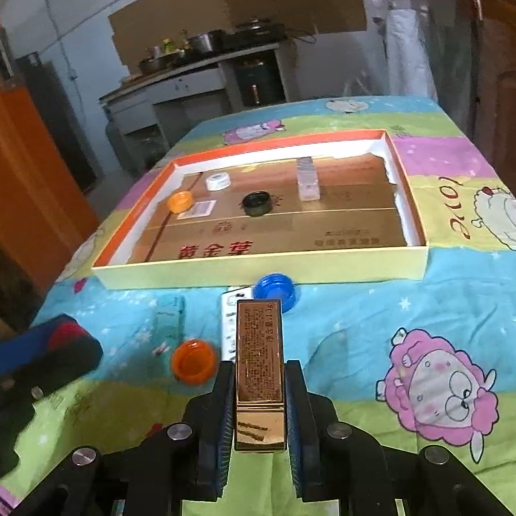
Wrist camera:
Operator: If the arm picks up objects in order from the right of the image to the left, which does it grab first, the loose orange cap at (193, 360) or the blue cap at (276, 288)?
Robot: the blue cap
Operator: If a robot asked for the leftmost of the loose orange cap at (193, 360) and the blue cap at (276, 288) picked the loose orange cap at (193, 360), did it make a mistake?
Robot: no
